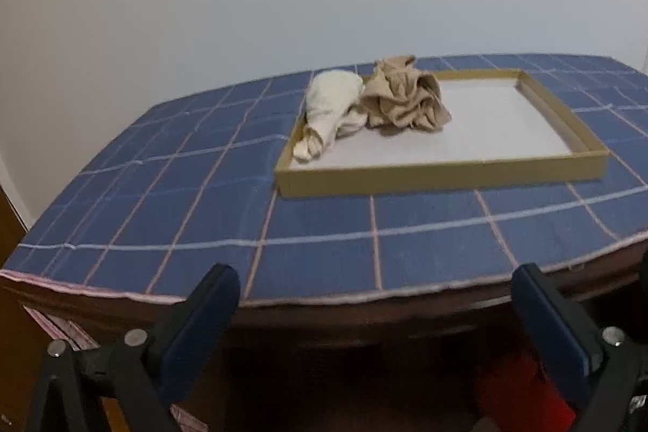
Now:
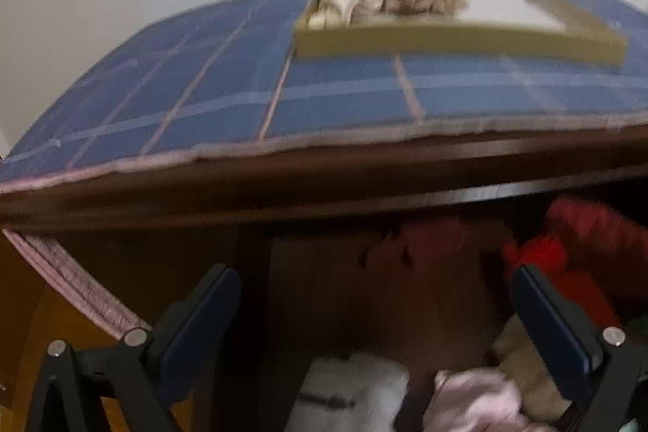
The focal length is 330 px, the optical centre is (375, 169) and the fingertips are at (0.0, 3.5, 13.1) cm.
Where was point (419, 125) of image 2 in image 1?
[379, 291]
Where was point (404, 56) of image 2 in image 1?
[378, 197]
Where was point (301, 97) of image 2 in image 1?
[283, 243]
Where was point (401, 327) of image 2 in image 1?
[377, 431]
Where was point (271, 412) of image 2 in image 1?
out of view
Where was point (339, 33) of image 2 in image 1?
[317, 174]
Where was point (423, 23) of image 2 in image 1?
[398, 161]
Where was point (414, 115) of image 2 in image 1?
[376, 283]
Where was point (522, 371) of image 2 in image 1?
out of view
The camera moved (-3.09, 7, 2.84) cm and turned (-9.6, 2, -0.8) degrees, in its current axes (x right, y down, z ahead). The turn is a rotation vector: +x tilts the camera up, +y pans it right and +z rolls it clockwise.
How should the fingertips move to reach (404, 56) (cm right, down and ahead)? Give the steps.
Same point in image 1: (378, 197)
Lens distortion: small
With the camera's turn undone = (378, 197) rotated by (9.6, -2, 0.8) degrees = (366, 142)
Parallax in y = 142 − 56 = 86 px
Pixels from centre = 142 − 169 = -27 px
Depth = (focal length × move down − pixels from centre × move ahead) / parallax = (330 × 7 − (-27) × 2.84) / 86 = (2310 − (-76.68)) / 86 = 2386.68 / 86 = 27.8 cm
Right of the camera ≈ 2.5 cm
Down from the camera ≈ -9.9 cm
Offset = (right, down, depth) − fingertips = (2.5, -9.9, 27.8) − (0.0, 3.5, 13.1) = (2.5, -13.4, 14.7) cm
Between the fingers? no
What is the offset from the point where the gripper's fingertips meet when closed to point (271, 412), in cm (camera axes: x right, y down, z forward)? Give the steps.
Same point in image 1: out of view, so can't triangulate
Depth by eye ≈ 18.5 cm
Right of the camera ≈ -7.7 cm
Down from the camera ≈ 17.8 cm
Offset = (right, down, depth) − fingertips = (-7.7, 17.8, 18.5) − (0.0, 3.5, 13.1) = (-7.7, 14.3, 5.4) cm
Between the fingers? no
